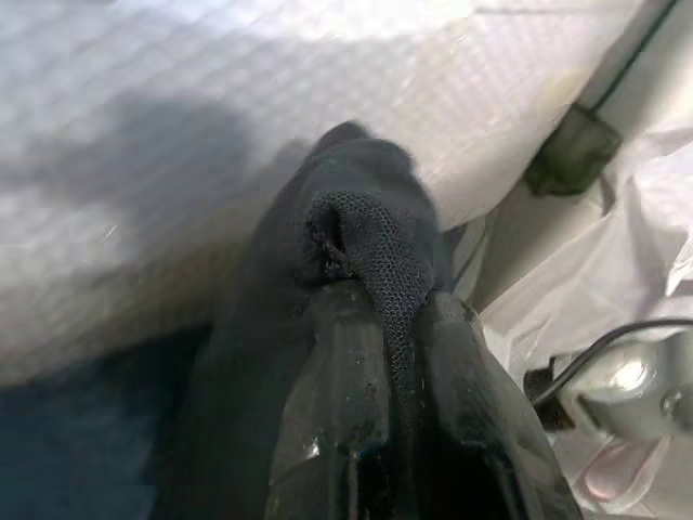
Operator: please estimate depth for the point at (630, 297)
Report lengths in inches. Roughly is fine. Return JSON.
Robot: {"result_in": 17}
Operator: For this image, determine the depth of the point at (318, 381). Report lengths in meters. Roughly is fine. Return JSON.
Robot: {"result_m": 0.06}
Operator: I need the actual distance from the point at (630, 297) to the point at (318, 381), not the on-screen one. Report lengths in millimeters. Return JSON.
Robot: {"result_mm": 478}
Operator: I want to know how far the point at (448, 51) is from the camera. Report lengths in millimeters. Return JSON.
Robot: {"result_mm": 195}
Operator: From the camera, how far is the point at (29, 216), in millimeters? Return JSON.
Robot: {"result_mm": 135}
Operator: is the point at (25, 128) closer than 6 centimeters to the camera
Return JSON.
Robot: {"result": false}
